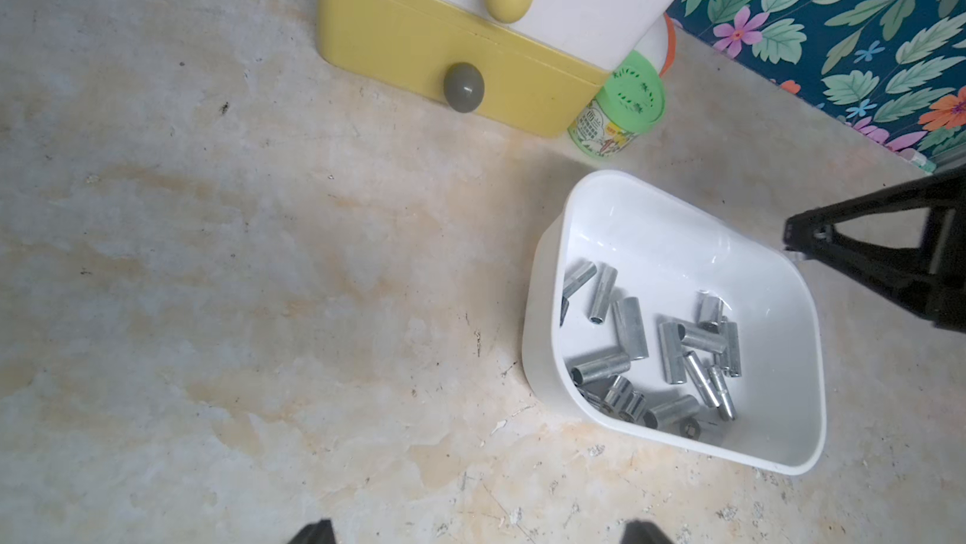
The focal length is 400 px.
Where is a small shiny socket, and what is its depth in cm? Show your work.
Position in the image: (625, 308)
Edges: (623, 298), (635, 360)
Apparent size = √((635 - 623)² + (360 - 298)²) = 63 px
True size ≈ 4.7 cm
Depth = focal length × true size / apparent size = 400 × 4.7 / 63 = 29.8 cm
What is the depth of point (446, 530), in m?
0.243
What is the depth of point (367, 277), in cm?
25.8
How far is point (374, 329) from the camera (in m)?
0.252
